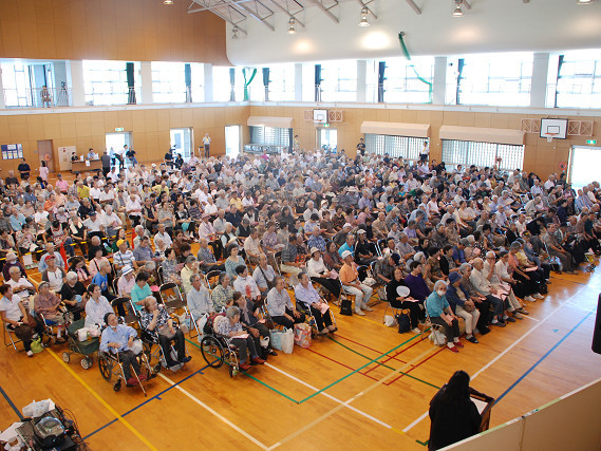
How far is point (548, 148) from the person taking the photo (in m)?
23.5

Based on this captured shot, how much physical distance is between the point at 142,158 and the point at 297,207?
1801 centimetres

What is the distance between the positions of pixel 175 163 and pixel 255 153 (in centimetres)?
922

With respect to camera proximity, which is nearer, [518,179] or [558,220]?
[558,220]

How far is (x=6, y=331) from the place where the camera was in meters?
9.34

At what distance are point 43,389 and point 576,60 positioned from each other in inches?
935

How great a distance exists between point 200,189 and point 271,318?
9.49 m

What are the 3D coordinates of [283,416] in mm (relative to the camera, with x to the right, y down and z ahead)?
(-234, 2641, 7182)

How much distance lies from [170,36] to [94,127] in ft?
24.1

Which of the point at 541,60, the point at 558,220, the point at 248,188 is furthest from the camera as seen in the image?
the point at 541,60

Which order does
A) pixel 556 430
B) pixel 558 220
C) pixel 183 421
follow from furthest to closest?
pixel 558 220, pixel 183 421, pixel 556 430

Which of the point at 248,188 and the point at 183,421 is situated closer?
the point at 183,421

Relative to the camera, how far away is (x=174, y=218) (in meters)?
15.2

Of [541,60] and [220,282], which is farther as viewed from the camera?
[541,60]

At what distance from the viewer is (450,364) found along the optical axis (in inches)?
338

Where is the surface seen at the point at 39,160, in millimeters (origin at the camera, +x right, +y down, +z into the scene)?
(-13618, -3417, 27016)

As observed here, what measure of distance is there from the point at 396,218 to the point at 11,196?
41.3 feet

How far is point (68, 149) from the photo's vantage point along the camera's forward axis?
90.8 feet

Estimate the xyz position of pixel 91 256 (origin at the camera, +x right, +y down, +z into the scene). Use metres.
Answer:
(-4.63, 0.68, 11.47)

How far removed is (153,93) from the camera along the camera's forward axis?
3257cm

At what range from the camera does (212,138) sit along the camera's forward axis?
34.6 metres

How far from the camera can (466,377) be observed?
5.23m

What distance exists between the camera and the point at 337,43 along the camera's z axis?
27.8 m
